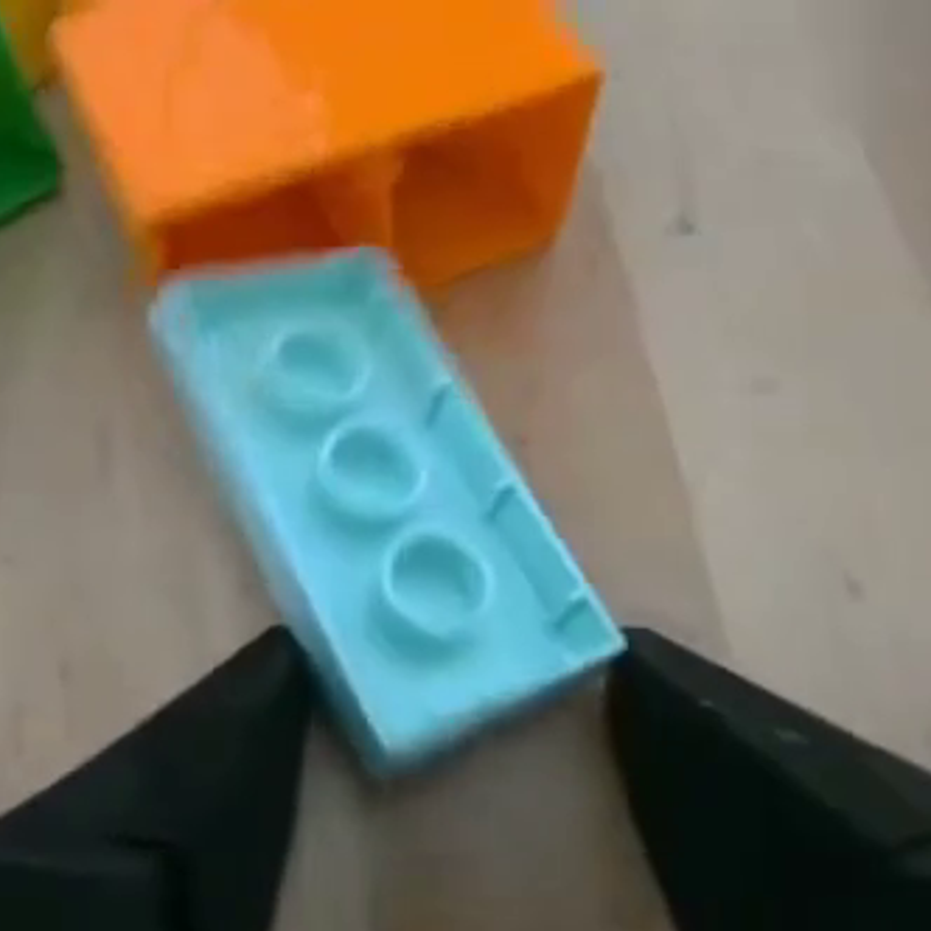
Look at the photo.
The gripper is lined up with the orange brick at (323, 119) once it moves 1 cm to the left and 6 cm up.
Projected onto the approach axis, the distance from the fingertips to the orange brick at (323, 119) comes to 1 cm.
